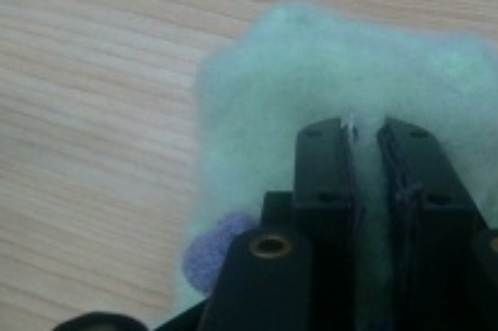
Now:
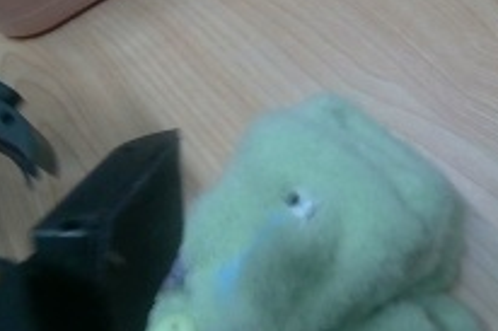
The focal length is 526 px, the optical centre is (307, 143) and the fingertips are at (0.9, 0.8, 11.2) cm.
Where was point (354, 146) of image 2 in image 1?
[362, 35]
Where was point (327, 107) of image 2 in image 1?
[289, 17]
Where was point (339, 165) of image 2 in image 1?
[360, 61]
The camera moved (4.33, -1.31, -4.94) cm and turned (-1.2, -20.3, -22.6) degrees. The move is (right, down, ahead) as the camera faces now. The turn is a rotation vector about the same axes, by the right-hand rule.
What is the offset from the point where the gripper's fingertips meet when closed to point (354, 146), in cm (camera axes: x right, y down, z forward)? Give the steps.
Match in image 1: (362, 35)
Lens distortion: small
Without the rotation = (362, 35) rotated by (1.2, 20.3, 22.6) degrees = (609, 83)
Disparity in x = 609 − 354 = 255 px
Pixels from centre = 609 − 307 = 302 px
Depth = (focal length × move right − pixels from centre × move ahead) ÷ disparity = (526 × 4.33 − 302 × (-4.94)) ÷ 255 = (2277.58 − (-1491.88)) ÷ 255 = 3769.46 ÷ 255 = 14.8 cm
Right of the camera = (x − centre x) × depth ÷ focal length = (354 − 307) × 14.8 ÷ 526 = 1.3 cm
Down from the camera = (y − centre y) × depth ÷ focal length = (146 − 143) × 14.8 ÷ 526 = 0.1 cm
Offset = (right, down, depth) − fingertips = (1.3, 0.1, 14.8) − (0.9, 0.8, 11.2) = (0.4, -0.7, 3.6) cm
Between the fingers? no
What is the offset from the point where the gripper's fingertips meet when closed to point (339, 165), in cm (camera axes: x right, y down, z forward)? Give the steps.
Match in image 1: (360, 61)
Lens distortion: small
Without the rotation = (360, 61) rotated by (1.2, 20.3, 22.6) degrees = (594, 109)
Disparity in x = 594 − 339 = 255 px
Pixels from centre = 594 − 307 = 287 px
Depth = (focal length × move right − pixels from centre × move ahead) ÷ disparity = (526 × 4.33 − 287 × (-4.94)) ÷ 255 = (2277.58 − (-1417.78)) ÷ 255 = 3695.36 ÷ 255 = 14.5 cm
Right of the camera = (x − centre x) × depth ÷ focal length = (339 − 307) × 14.5 ÷ 526 = 0.9 cm
Down from the camera = (y − centre y) × depth ÷ focal length = (165 − 143) × 14.5 ÷ 526 = 0.6 cm
Offset = (right, down, depth) − fingertips = (0.9, 0.6, 14.5) − (0.9, 0.8, 11.2) = (0.0, -0.2, 3.3) cm
Between the fingers? no
